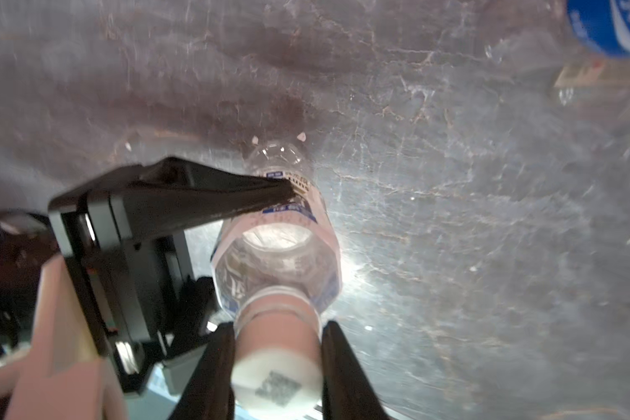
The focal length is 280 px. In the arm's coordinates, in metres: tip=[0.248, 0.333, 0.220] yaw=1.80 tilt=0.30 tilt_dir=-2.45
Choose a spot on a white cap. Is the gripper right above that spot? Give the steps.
White cap: pixel (277, 375)
Going straight down, the gripper lands at: (278, 340)
Error right in the image ≈ 0.001 m
Error up in the image ≈ 0.002 m
Image right, in the arm's axes = (cos(yaw), sin(yaw)) = (cos(1.80), sin(1.80)) = (-0.227, 0.974)
Image up, in the arm's axes = (-sin(yaw), cos(yaw)) = (-0.974, -0.227)
Move = error right × image right + error up × image up = 0.001 × (-0.227, 0.974) + 0.002 × (-0.974, -0.227) = (-0.002, 0.001) m
Goal = tip + move = (0.248, 0.333) + (-0.002, 0.001) = (0.246, 0.334) m
Distance to move = √((-0.002)² + 0.001²) = 0.002 m
Lined up (within 0.02 m)? 0.002 < 0.02, so yes
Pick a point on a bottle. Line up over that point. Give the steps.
Bottle: pixel (280, 303)
Going straight down, the gripper lands at: (278, 340)
Error right in the image ≈ 0.000 m
Error up in the image ≈ 0.013 m
Image right, in the arm's axes = (cos(yaw), sin(yaw)) = (cos(1.80), sin(1.80)) = (-0.227, 0.974)
Image up, in the arm's axes = (-sin(yaw), cos(yaw)) = (-0.974, -0.227)
Move = error right × image right + error up × image up = 0.000 × (-0.227, 0.974) + 0.013 × (-0.974, -0.227) = (-0.013, -0.003) m
Goal = tip + move = (0.248, 0.333) + (-0.013, -0.003) = (0.235, 0.330) m
Distance to move = √((-0.013)² + (-0.003)²) = 0.013 m
Lined up before moving (within 0.02 m)? 0.013 < 0.02, so yes
